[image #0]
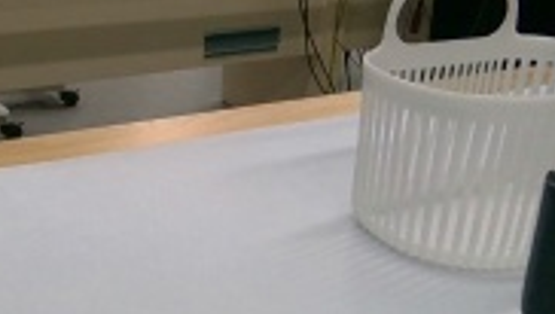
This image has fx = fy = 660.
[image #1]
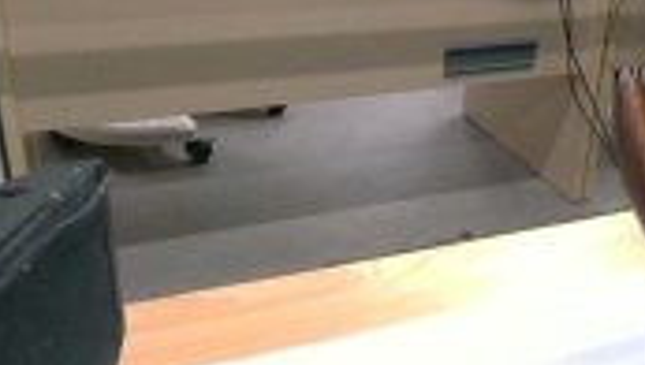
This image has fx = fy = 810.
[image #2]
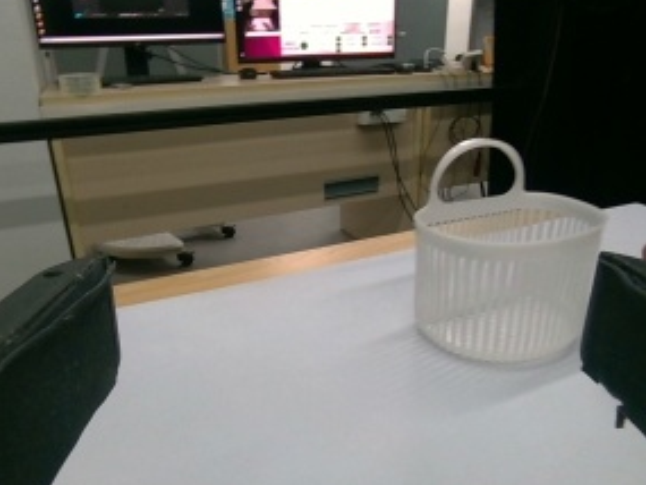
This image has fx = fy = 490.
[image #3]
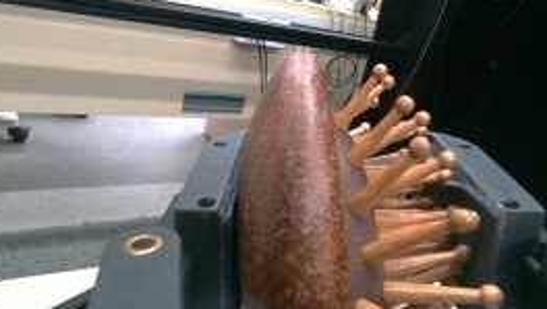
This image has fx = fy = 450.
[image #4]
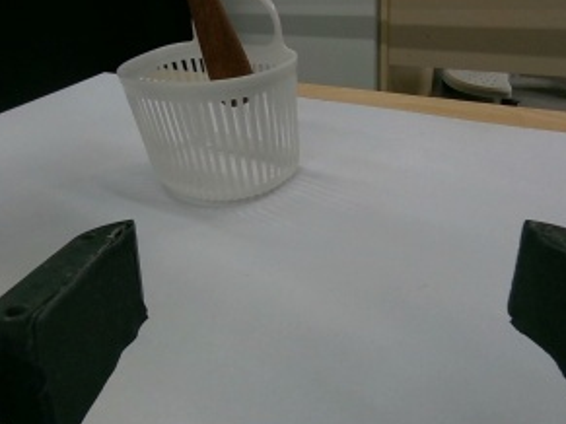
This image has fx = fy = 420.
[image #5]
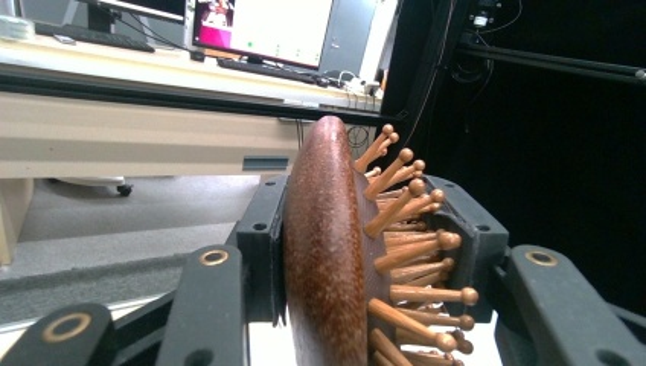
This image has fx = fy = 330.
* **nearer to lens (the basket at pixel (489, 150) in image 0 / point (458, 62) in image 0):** basket at pixel (489, 150) in image 0
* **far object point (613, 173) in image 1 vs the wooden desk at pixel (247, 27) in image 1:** point (613, 173) in image 1
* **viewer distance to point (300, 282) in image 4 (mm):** 245
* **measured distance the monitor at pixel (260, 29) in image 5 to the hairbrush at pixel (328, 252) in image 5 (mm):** 1601
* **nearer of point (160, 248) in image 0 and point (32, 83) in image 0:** point (160, 248) in image 0
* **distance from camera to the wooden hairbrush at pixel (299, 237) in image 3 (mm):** 70
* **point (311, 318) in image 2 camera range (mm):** 414
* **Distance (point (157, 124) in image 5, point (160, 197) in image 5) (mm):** 641
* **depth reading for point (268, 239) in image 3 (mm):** 73
